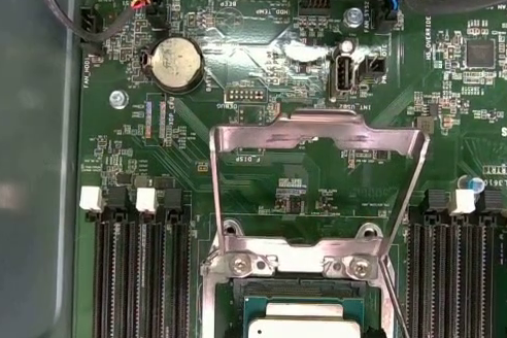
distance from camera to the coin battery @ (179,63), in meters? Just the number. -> 0.160
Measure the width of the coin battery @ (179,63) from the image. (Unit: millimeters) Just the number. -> 23
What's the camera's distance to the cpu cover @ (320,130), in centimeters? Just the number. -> 16.3
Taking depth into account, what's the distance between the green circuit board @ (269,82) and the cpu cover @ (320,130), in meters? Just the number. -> 0.028
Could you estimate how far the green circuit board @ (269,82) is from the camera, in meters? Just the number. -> 0.165
